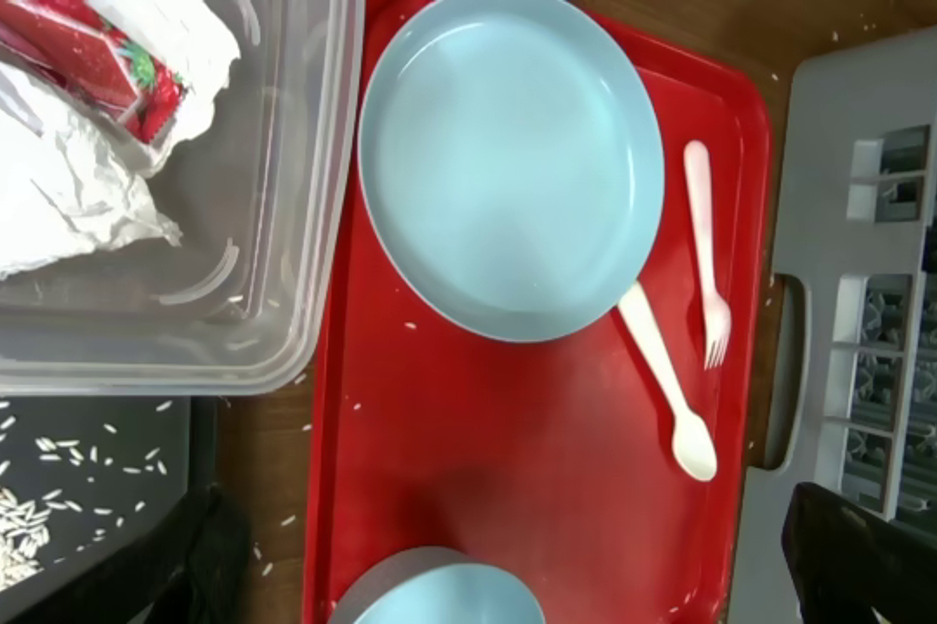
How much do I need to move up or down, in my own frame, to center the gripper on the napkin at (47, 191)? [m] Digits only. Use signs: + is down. -0.026
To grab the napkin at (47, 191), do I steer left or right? left
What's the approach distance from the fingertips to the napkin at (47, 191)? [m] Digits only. 0.118
